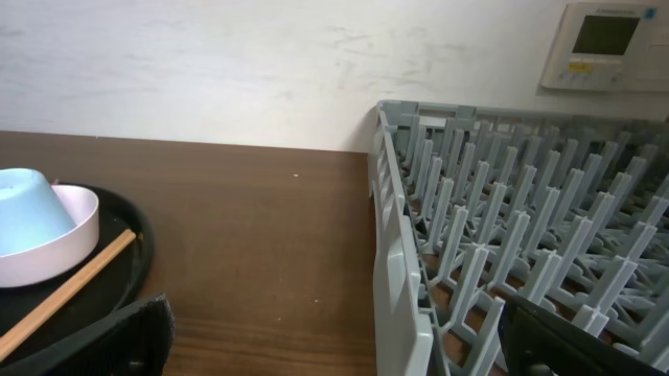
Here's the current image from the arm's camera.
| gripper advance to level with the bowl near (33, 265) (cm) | 16.8 |
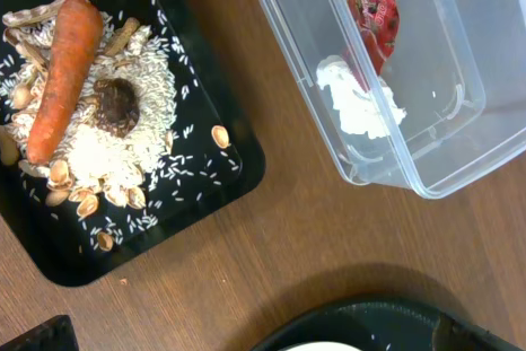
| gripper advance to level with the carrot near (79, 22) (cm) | 21.7 |
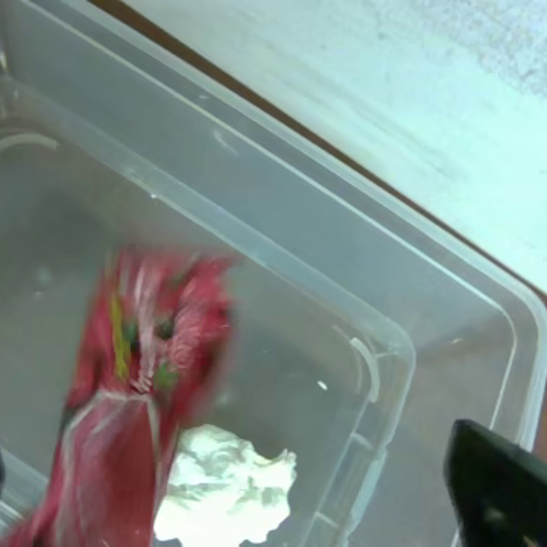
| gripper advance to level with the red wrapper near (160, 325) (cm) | 15.2 |
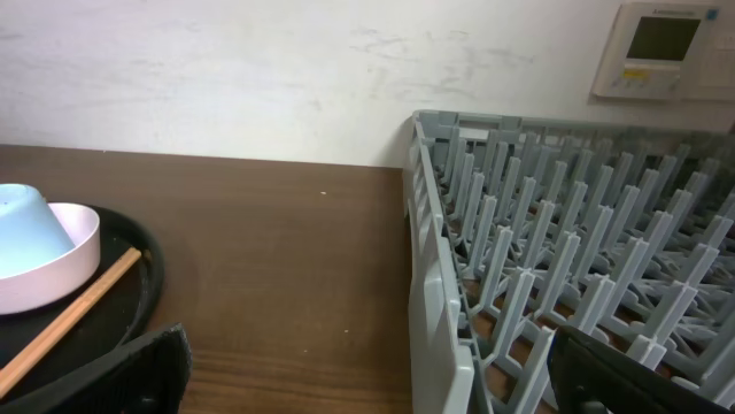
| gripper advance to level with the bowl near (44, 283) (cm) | 17.2 |
